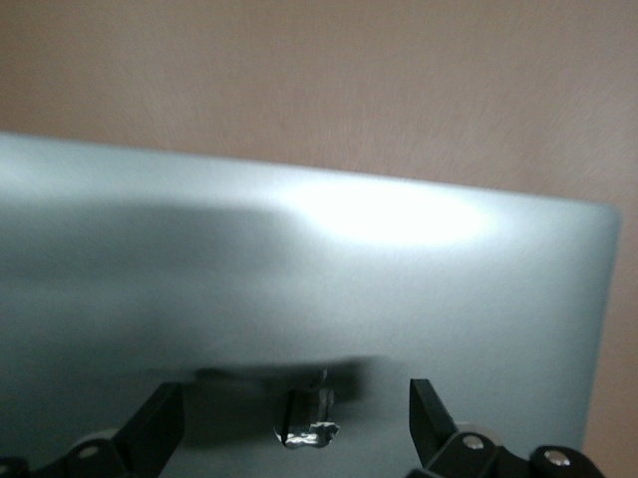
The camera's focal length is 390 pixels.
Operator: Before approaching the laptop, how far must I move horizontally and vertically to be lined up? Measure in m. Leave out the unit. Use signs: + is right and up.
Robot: [-0.022, 0.045]
